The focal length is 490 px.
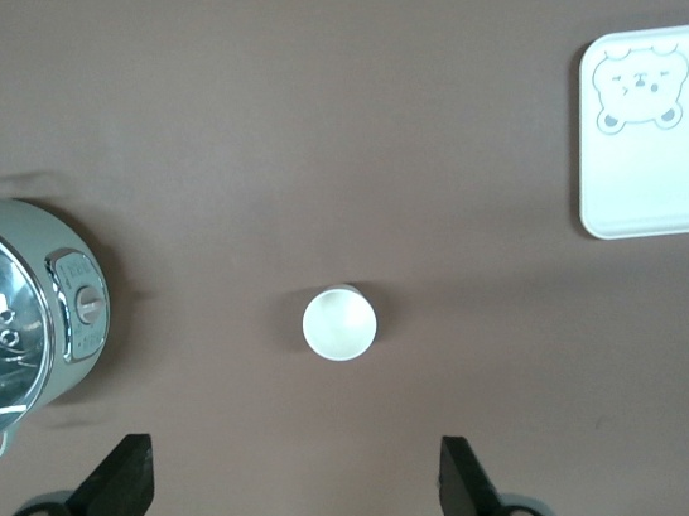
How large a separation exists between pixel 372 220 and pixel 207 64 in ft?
0.843

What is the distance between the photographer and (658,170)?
0.568m

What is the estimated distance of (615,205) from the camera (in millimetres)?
571

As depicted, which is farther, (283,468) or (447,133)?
(283,468)

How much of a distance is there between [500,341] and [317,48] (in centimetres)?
40.3

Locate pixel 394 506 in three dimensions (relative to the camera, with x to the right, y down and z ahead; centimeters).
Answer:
(6.5, 32.6, 62.8)

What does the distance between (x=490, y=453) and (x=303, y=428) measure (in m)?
0.240

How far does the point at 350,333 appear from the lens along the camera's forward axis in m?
0.506

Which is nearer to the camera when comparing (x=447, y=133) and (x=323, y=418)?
(x=447, y=133)

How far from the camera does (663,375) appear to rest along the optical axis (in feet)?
1.979

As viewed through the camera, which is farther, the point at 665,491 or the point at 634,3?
the point at 665,491

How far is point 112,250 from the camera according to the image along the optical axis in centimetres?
58.3

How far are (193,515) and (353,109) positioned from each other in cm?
56.0

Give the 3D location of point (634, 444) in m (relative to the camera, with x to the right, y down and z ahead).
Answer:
(0.365, 0.236, 0.616)

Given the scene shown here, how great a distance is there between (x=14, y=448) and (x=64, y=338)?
0.267 m

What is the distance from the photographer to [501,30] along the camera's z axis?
55.0 centimetres

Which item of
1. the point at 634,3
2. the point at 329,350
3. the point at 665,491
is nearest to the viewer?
the point at 329,350

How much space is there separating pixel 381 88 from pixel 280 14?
0.453 ft

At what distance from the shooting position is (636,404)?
1.996 ft

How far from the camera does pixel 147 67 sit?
1.817ft

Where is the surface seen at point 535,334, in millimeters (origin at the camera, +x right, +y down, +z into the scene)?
(231, 94, 597)

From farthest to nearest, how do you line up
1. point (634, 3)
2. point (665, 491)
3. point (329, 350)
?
point (665, 491) → point (634, 3) → point (329, 350)

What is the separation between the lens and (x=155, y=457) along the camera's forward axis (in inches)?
24.40
